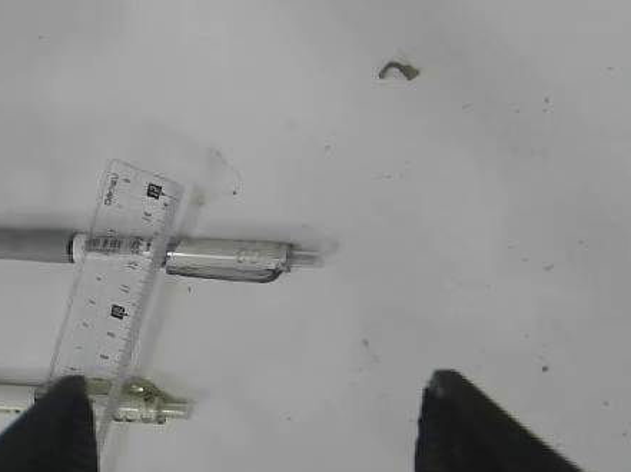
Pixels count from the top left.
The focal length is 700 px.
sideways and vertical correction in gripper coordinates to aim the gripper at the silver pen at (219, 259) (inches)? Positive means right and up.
[-0.4, -1.5]
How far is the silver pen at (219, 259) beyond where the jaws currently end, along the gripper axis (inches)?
5.3
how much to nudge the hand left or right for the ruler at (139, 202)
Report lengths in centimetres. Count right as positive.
-4.0
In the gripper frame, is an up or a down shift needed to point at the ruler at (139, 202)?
down
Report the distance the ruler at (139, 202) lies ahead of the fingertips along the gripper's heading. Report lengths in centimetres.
15.2
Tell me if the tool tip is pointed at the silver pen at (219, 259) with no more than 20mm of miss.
no
